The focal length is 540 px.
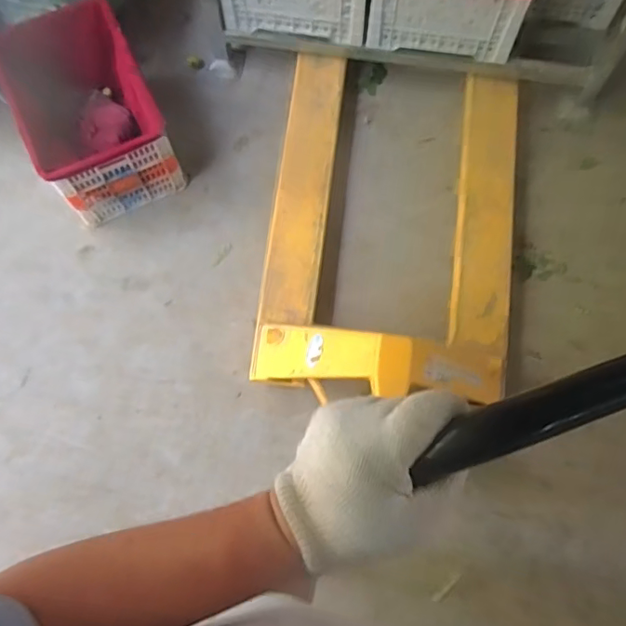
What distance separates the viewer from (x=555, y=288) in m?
1.62

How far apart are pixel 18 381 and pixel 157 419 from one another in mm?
424

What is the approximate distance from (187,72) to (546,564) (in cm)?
183.3

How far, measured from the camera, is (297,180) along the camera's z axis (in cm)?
160.8

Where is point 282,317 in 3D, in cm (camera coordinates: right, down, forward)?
(-8.3, 1.8, 146.7)

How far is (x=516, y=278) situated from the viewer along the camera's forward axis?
1.51 metres

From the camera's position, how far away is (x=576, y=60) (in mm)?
1781

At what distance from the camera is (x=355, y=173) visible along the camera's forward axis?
1741 millimetres

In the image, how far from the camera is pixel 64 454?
145.5 cm

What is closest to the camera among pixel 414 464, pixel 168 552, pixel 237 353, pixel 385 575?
pixel 414 464

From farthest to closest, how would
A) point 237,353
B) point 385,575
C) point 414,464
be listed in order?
point 237,353, point 385,575, point 414,464

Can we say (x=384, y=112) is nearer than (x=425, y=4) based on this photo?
No

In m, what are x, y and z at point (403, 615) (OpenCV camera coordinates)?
(0.232, 0.781, 1.316)

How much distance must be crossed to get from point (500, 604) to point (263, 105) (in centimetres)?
167.3

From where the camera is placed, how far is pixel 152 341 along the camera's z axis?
60.79 inches

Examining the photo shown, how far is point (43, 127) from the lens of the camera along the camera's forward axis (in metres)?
1.47

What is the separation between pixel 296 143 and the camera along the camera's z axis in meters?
1.64

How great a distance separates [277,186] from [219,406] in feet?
2.19

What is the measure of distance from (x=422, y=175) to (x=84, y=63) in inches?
40.01

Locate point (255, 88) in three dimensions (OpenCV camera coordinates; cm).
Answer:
(-19.1, -73.7, 186.6)

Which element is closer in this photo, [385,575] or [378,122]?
[385,575]

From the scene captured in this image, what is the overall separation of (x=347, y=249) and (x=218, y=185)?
0.46 meters

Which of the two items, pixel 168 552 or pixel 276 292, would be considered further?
pixel 276 292
